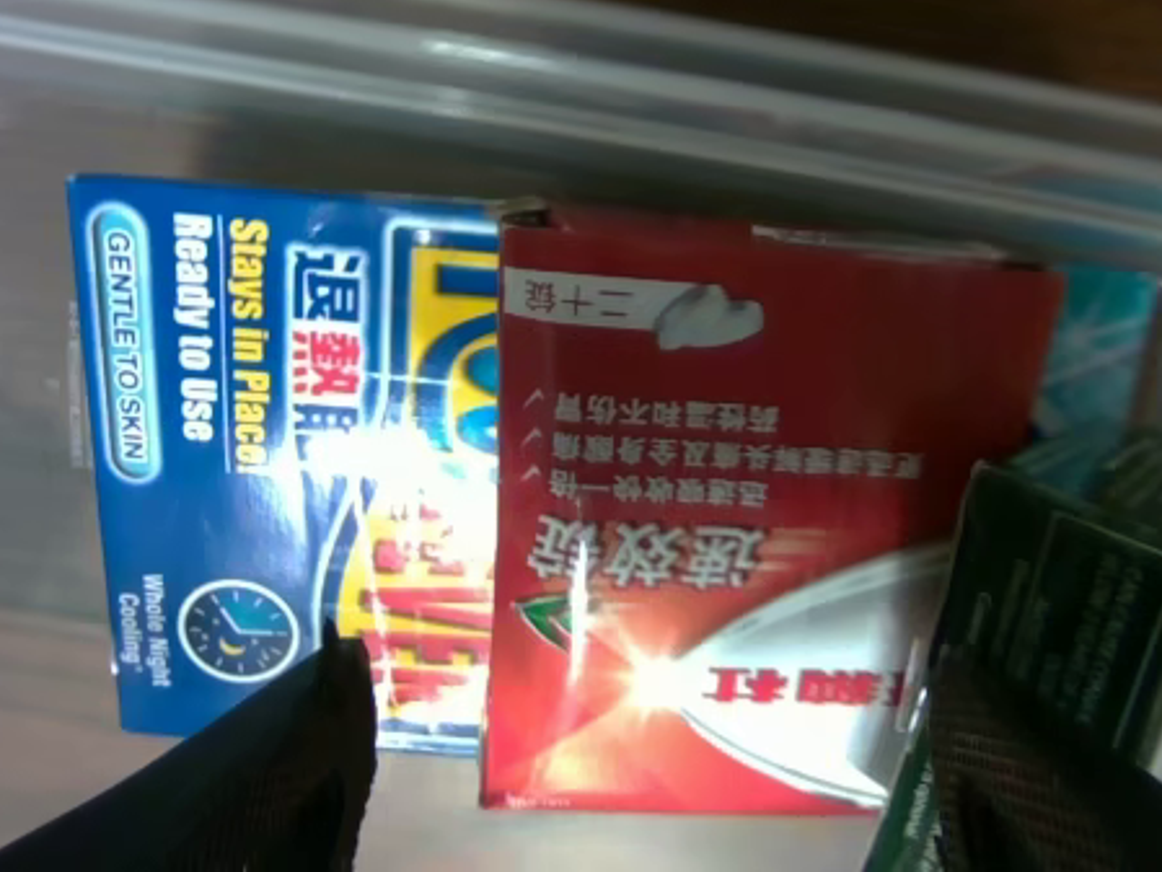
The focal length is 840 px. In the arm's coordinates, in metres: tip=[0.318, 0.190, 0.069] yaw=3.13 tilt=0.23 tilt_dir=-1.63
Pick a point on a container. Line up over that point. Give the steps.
Container: at (42, 60)
Spot straight below the gripper: (649, 492)
Offset right in the picture ≈ -0.115 m
Offset up in the picture ≈ 0.084 m
Picture right, in the arm's axes = (cos(yaw), sin(yaw)) = (cos(3.13), sin(3.13)) = (-1.000, 0.012)
Picture up, in the arm's axes = (-sin(yaw), cos(yaw)) = (-0.012, -1.000)
Move = offset right * picture right + offset up * picture up = -0.115 * (-1.000, 0.012) + 0.084 * (-0.012, -1.000) = (0.114, -0.085) m
Target = tip + move = (0.318, 0.190) + (0.114, -0.085) = (0.432, 0.105) m
Length of the move = sqrt(0.114^2 + (-0.085)^2) = 0.142 m
Lined up already (within 0.02 m)? 0.142 >= 0.02, so no
